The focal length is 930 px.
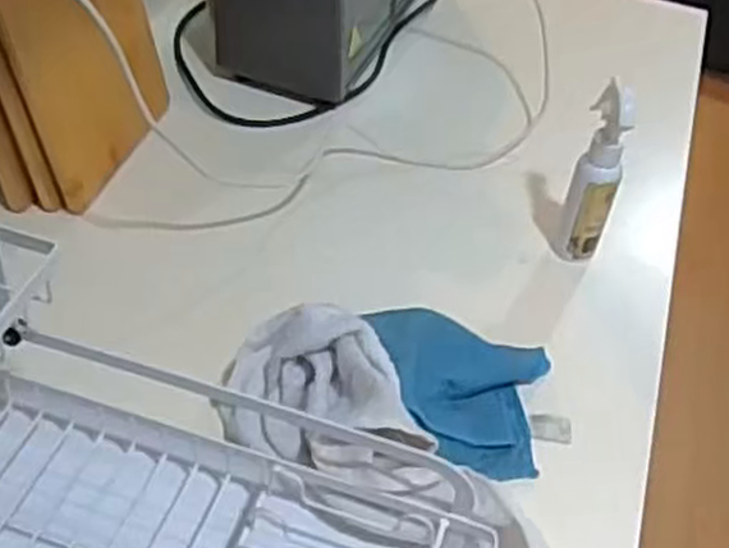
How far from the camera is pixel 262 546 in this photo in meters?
0.548

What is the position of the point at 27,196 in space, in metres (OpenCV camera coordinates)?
(-0.277, -0.064, 0.774)

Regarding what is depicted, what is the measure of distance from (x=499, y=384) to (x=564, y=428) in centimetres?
5.6

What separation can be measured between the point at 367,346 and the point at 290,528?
0.414 ft

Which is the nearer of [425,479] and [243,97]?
[425,479]

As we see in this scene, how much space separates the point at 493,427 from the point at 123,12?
47.5cm

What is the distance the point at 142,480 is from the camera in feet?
2.007

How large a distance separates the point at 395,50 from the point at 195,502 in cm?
57.5

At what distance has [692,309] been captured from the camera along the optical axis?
181.4 centimetres

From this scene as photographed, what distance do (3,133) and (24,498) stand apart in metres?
0.294

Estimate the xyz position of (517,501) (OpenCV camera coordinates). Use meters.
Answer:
(0.104, 0.154, 0.627)

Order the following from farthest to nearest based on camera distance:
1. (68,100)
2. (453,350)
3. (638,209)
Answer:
1. (638,209)
2. (68,100)
3. (453,350)

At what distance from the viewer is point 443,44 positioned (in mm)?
1019

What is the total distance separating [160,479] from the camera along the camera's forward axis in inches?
24.06

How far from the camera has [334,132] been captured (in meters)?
0.887

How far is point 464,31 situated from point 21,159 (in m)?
0.536

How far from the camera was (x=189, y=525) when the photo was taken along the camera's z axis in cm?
59.5

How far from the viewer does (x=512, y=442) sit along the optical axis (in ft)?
2.137

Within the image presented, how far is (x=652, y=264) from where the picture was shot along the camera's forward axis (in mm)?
800

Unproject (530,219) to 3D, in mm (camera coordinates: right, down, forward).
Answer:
(149, -49, 832)

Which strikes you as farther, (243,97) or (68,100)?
(243,97)

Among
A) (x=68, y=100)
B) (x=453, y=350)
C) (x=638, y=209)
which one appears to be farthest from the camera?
(x=638, y=209)

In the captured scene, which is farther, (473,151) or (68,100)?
(473,151)
